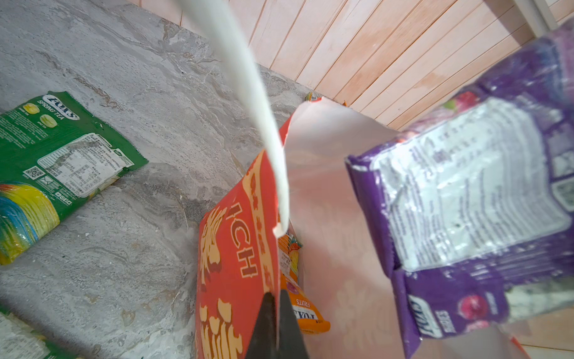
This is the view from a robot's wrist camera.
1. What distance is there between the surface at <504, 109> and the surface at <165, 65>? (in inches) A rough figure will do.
18
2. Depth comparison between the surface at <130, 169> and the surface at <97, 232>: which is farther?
surface at <130, 169>
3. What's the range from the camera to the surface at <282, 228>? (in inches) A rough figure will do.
4
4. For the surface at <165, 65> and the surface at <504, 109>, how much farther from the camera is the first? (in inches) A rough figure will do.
12
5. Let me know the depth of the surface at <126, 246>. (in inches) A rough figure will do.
10
